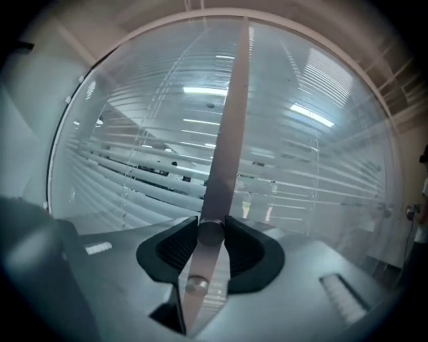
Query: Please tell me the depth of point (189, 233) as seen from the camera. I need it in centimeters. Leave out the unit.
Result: 8.1
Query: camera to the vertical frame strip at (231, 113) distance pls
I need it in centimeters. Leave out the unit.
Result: 12.0
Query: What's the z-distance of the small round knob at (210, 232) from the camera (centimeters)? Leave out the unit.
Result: 9.5
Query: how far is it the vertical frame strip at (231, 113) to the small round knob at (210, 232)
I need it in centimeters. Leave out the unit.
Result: 14.4
